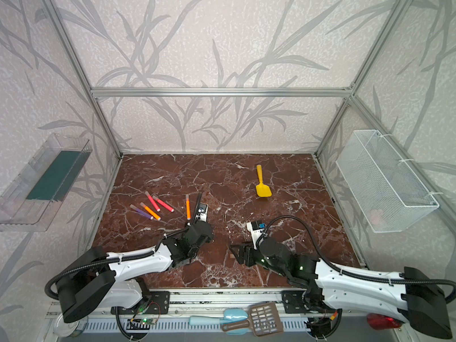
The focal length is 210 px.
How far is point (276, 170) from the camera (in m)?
1.167
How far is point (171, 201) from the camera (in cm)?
103.1
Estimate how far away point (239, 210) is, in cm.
99.9
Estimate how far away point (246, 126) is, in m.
1.150
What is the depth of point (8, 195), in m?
0.598
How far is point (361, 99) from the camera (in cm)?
93.9
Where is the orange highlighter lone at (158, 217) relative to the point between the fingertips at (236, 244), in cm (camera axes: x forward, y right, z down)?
17.7, -33.7, -6.4
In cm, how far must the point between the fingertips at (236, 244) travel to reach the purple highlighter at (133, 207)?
52.1
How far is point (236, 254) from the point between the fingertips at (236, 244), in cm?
6.0
